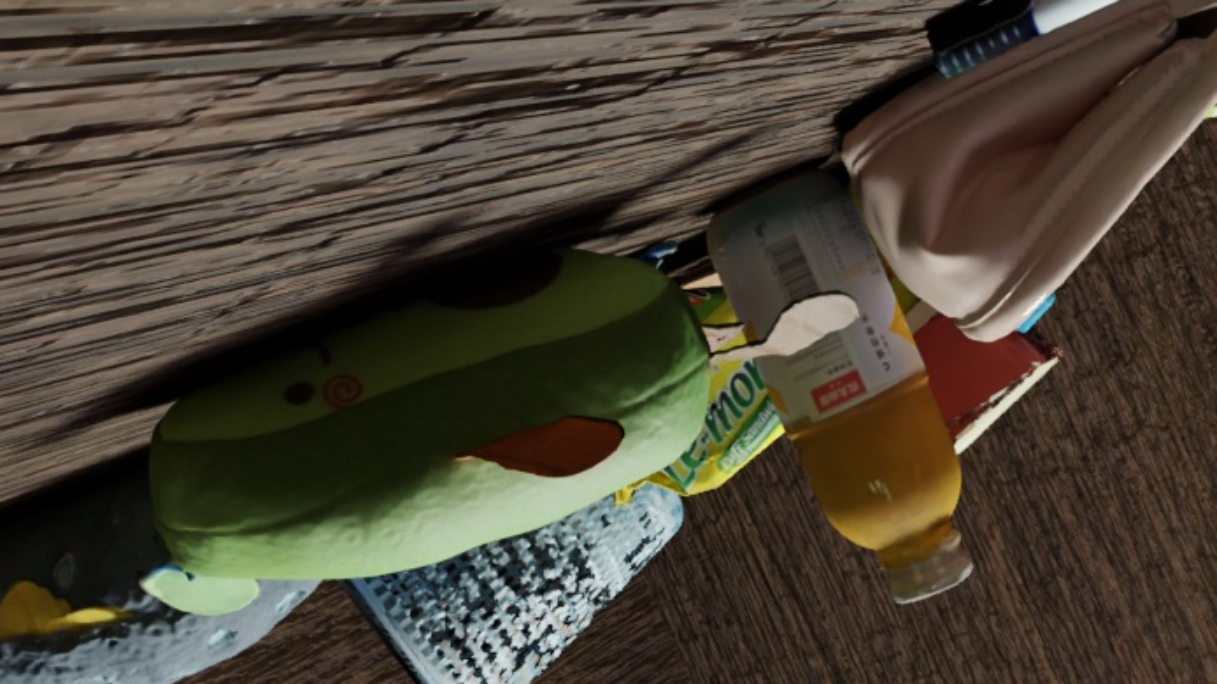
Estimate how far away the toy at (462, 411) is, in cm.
55.9
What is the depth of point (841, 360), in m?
0.667
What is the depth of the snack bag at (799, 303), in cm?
84.6
